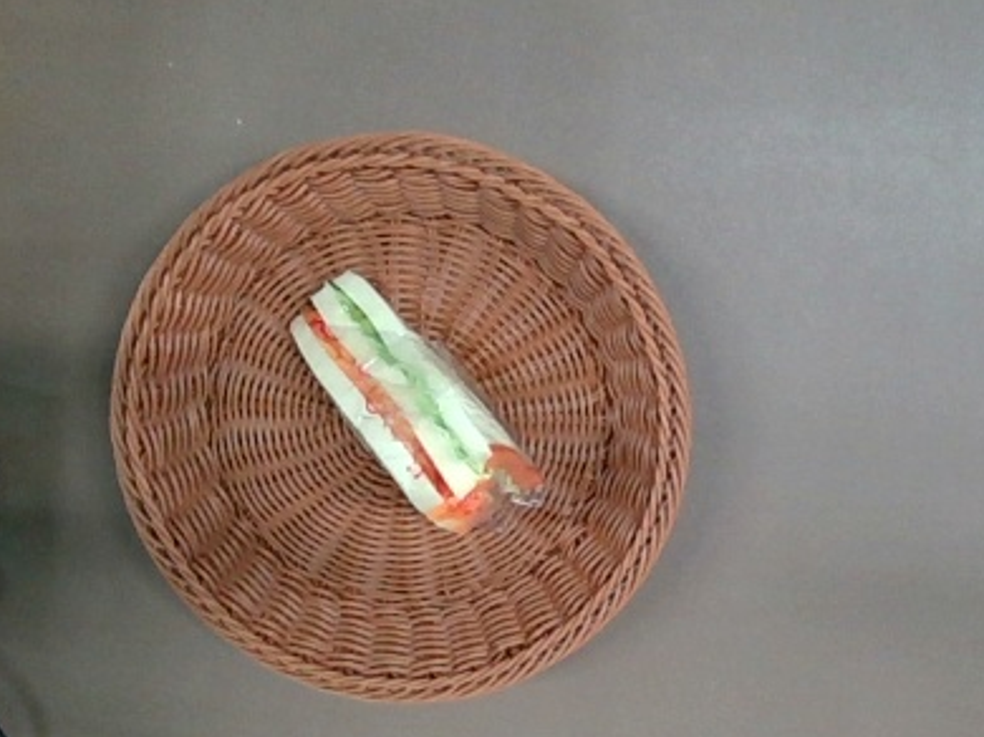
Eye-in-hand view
If I'm looking through this camera, how far away is the round reddish-brown wicker basket at column 215, row 485? Answer in cm. Leave out the unit.
54.0
If I'm looking through this camera, how far away is the sandwich at column 417, row 402? Answer in cm. Leave out the unit.
44.2
Measure the width of the round reddish-brown wicker basket at column 215, row 485 from the image. Answer in cm. Leave out the unit.
29.1
How far is the sandwich at column 417, row 402 to the round reddish-brown wicker basket at column 215, row 485? Answer in cm. Leave out the unit.
16.2
